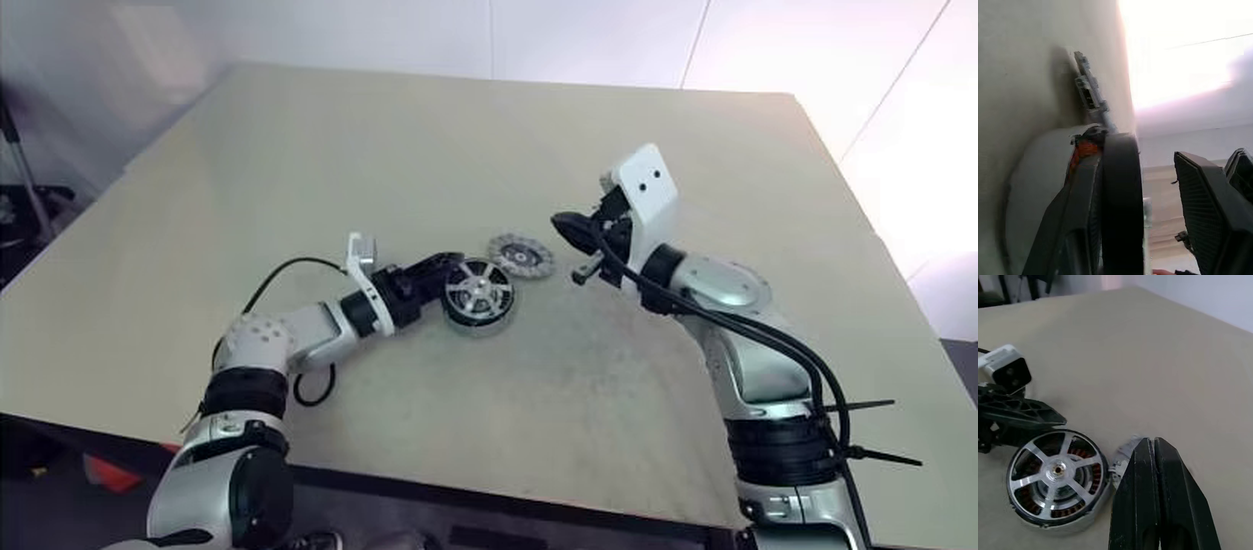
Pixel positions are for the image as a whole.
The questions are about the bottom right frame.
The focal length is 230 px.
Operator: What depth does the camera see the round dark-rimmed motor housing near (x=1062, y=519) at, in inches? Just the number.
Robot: 6.8
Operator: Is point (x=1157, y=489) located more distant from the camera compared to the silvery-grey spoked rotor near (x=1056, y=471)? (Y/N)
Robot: N
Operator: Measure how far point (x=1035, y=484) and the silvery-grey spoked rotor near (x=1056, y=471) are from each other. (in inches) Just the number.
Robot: 0.8
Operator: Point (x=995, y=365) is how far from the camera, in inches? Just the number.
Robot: 9.1
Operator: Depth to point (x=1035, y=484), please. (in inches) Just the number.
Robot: 7.5
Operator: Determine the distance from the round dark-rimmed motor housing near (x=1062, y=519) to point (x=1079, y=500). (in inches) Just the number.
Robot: 0.7
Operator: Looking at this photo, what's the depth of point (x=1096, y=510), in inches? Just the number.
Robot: 7.4
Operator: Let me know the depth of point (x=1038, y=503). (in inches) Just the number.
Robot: 7.1
